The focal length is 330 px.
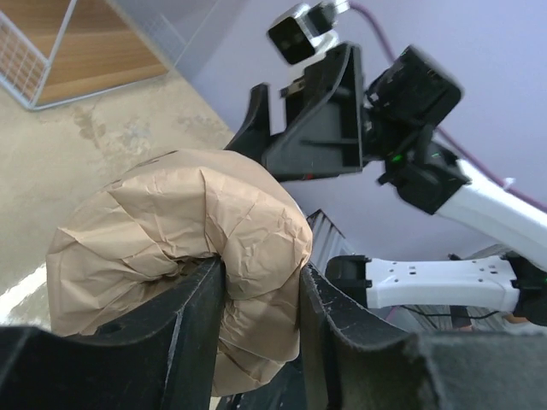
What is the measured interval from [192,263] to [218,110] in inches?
27.40

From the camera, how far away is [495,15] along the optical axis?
0.538 m

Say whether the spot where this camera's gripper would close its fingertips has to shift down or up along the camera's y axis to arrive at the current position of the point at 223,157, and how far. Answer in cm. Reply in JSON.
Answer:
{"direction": "up", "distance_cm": 4.6}

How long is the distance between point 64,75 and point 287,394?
1.840 feet

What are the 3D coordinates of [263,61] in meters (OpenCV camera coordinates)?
(-0.032, -0.304, 0.688)

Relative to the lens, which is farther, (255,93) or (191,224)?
(255,93)

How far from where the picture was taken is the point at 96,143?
0.468 meters

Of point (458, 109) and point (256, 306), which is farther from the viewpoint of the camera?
point (458, 109)

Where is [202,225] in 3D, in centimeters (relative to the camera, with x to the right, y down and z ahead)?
(-2.8, 0.6, 12.2)

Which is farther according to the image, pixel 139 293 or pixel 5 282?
pixel 5 282

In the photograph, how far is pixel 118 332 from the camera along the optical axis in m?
0.066

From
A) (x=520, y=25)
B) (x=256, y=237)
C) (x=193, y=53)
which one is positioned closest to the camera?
(x=256, y=237)

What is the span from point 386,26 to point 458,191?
15.07 inches

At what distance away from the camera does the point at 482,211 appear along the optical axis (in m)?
0.376

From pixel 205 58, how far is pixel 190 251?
2.309 feet

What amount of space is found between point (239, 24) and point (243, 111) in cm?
17.6

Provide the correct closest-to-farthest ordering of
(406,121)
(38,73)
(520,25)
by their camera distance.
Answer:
(406,121)
(38,73)
(520,25)

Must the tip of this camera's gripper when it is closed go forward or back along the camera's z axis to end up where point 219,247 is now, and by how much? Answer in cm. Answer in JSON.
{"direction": "back", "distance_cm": 2.6}

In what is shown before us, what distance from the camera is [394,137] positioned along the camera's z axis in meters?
0.341

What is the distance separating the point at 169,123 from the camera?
1.974 ft

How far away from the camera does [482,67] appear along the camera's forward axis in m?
0.576

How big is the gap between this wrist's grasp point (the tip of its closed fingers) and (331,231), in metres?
0.679

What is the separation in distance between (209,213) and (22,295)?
12.54 inches

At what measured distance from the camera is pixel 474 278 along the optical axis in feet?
1.467

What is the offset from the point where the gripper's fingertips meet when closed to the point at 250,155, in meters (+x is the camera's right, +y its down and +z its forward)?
(-0.017, -0.071, 0.152)

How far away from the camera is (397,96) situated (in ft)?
0.998

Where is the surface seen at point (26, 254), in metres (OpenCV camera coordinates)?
(-0.263, 0.048, 0.342)
